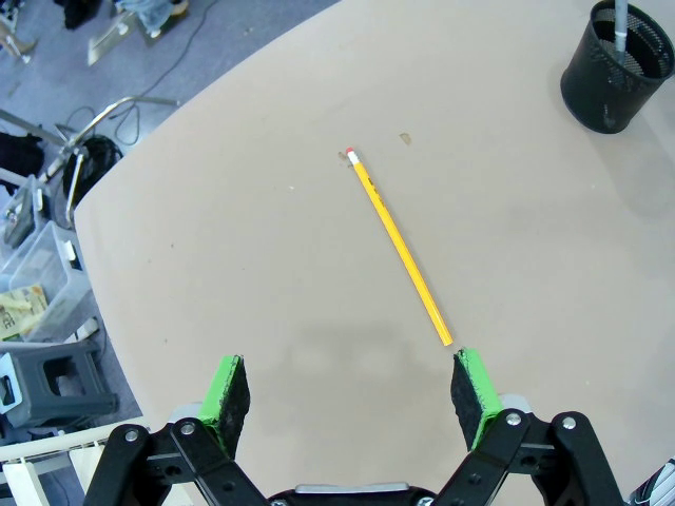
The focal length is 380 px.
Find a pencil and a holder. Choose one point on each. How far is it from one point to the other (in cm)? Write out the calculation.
Pencil: pixel (400, 247), depth ≈ 30.5 cm
Holder: pixel (619, 66), depth ≈ 19.4 cm
Gap in the image plane ≈ 19.7 cm
Depth gap = 30.5 - 19.4 = 11.1 cm
Straight-line distance = sqrt(gap in the image plane^2 + depth gap^2) = sqrt(19.7^2 + 11.1^2) = 22.6 cm
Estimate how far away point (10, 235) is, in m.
1.472
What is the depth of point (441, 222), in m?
0.306
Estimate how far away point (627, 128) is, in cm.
27.4
